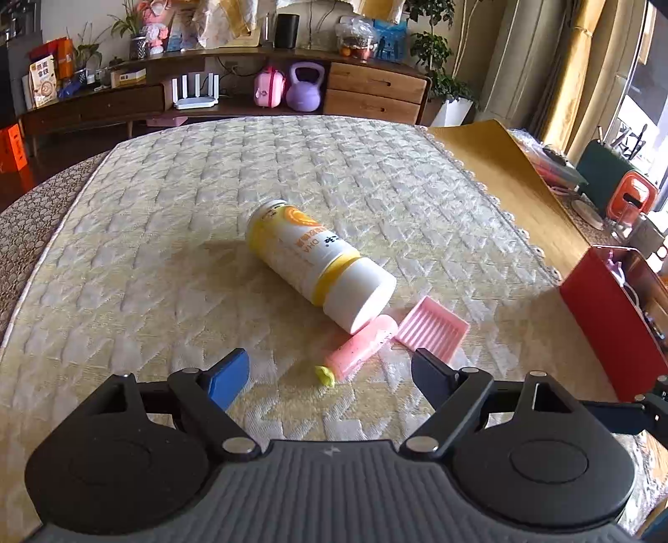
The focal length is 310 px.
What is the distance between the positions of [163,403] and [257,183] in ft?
0.884

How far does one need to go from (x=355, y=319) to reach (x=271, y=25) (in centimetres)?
179.1

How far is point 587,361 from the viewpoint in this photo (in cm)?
20.9

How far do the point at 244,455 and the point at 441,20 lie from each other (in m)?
1.894

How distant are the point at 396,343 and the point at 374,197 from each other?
0.179 meters

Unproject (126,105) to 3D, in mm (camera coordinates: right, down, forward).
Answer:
(-1087, -919, 1207)

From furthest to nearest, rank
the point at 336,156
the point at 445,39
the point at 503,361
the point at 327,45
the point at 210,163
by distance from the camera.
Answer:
1. the point at 327,45
2. the point at 445,39
3. the point at 336,156
4. the point at 210,163
5. the point at 503,361

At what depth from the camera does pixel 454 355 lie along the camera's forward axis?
20.0 centimetres

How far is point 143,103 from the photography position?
1.232 m

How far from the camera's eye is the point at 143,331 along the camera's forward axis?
177 millimetres

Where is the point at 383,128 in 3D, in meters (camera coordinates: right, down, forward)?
(0.092, -0.259, 0.494)

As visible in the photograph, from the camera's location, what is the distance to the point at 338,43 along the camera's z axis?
52.16 inches

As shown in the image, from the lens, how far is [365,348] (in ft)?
0.598

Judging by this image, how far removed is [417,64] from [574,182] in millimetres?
1393

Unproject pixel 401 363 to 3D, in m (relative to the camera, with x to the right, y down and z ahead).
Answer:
(0.045, 0.054, 0.192)

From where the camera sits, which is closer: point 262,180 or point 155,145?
point 262,180

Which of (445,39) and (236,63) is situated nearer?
(445,39)

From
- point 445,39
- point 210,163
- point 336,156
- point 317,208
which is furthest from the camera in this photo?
point 445,39

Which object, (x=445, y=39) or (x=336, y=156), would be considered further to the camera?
(x=445, y=39)

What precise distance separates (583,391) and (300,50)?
178.5 centimetres

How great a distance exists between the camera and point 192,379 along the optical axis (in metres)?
0.089

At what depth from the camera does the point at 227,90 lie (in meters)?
1.506

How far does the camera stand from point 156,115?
4.252 feet
